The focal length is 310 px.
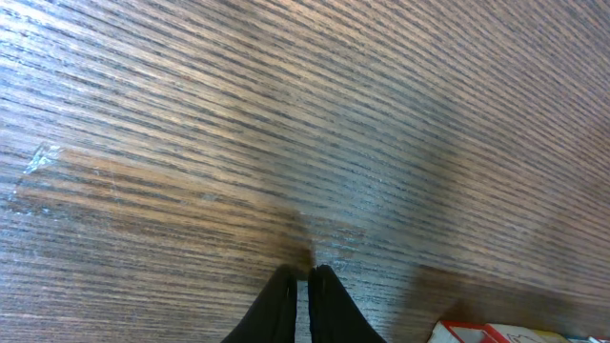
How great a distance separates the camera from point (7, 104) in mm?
64

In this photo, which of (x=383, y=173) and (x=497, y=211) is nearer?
(x=383, y=173)

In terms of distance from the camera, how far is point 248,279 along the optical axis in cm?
9.5

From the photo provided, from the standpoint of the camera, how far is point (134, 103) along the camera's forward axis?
0.072 m

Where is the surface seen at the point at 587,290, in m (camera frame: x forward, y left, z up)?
(0.162, -0.148, -0.062)

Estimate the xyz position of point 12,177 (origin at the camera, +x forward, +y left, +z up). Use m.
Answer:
(0.068, 0.066, -0.001)

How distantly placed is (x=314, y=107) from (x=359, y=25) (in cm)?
2.5

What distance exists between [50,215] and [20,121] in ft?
0.073

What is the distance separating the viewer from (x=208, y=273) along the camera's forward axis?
90 millimetres

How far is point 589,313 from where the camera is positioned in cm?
16.9

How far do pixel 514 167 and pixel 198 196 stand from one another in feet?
0.377

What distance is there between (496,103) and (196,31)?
98 mm

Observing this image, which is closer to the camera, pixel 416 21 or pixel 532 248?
pixel 416 21

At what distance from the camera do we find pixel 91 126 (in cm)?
7.0

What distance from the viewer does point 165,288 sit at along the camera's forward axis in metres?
0.087

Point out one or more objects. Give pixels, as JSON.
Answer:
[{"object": "red-edged cube", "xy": [472, 332]}]

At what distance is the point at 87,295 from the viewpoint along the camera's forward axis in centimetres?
8.0

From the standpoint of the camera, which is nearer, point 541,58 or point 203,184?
point 203,184
